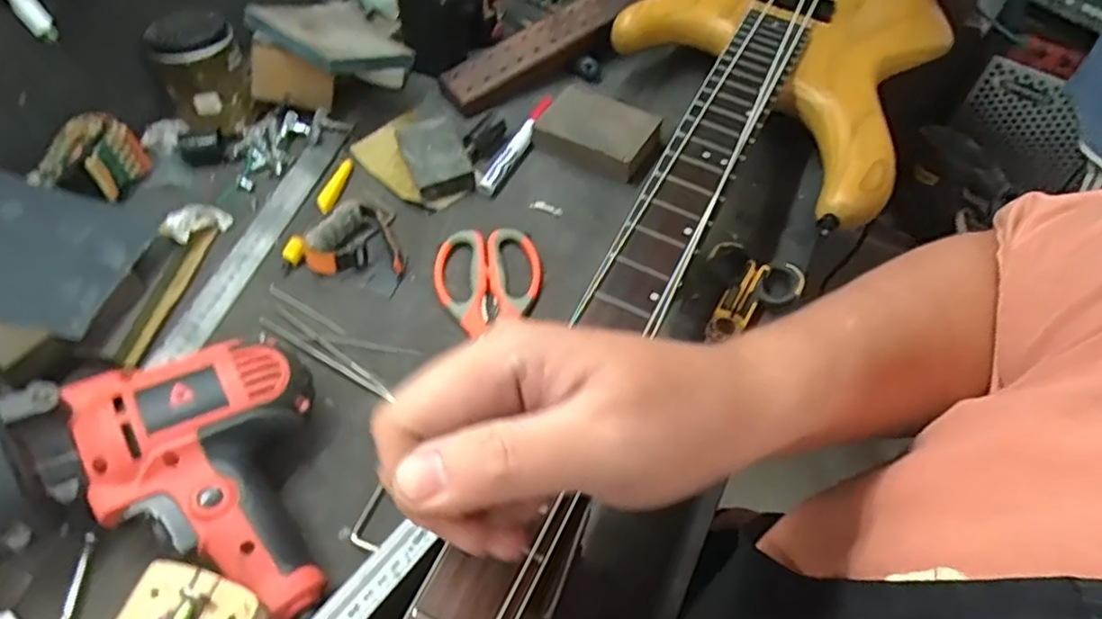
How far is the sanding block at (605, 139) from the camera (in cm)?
61.5
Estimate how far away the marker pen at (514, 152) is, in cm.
61.3
